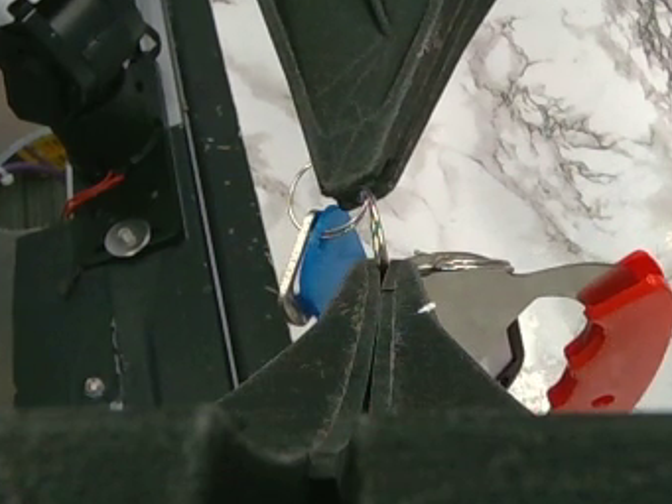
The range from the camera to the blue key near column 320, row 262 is 0.17 meters.
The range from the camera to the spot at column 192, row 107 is 0.59 meters.
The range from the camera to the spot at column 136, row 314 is 0.49 meters.
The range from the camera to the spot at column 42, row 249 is 0.54 meters.
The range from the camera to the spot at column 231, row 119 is 0.58 meters.
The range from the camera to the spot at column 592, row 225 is 0.45 meters.
